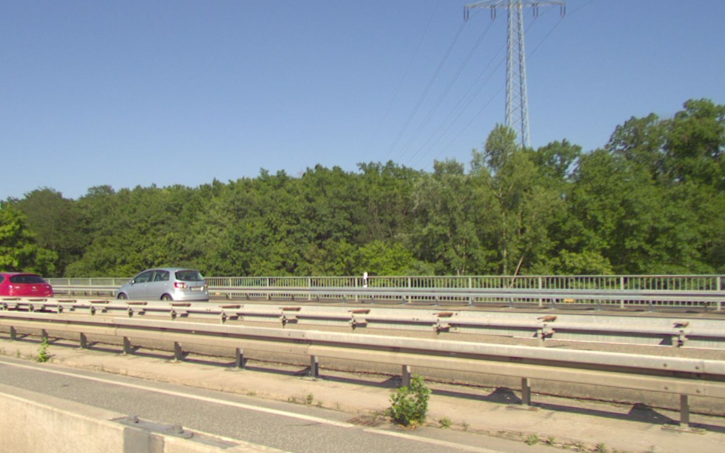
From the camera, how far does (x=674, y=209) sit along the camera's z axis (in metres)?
46.4

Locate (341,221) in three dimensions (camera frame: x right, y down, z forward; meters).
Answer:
(-1.81, -0.35, 50.88)

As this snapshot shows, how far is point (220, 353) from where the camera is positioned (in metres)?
9.53

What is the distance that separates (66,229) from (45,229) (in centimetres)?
298

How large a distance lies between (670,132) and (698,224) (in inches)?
584

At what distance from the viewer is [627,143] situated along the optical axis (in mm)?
68311

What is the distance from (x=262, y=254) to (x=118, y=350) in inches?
1476

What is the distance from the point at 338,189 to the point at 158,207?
2388 centimetres

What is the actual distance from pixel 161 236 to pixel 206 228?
1057cm

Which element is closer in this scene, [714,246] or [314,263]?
[314,263]

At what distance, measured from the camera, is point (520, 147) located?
46.5 metres

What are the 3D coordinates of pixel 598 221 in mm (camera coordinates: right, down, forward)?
(17352, -256, 49575)

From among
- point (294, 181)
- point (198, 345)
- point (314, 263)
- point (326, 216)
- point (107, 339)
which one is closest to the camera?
point (198, 345)

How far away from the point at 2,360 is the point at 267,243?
39.9m

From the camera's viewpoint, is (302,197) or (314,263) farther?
(302,197)

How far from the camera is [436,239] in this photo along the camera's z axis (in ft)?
153

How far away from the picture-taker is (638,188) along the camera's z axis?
48860 millimetres

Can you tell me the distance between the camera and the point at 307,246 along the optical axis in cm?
5041

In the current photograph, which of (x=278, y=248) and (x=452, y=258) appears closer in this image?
(x=452, y=258)

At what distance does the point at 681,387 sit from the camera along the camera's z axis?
545 cm

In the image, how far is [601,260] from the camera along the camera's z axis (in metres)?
46.6

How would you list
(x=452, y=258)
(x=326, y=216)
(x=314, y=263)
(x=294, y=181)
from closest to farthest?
(x=452, y=258) < (x=314, y=263) < (x=326, y=216) < (x=294, y=181)

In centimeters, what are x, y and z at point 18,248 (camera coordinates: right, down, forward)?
(-3272, 198, 5409)
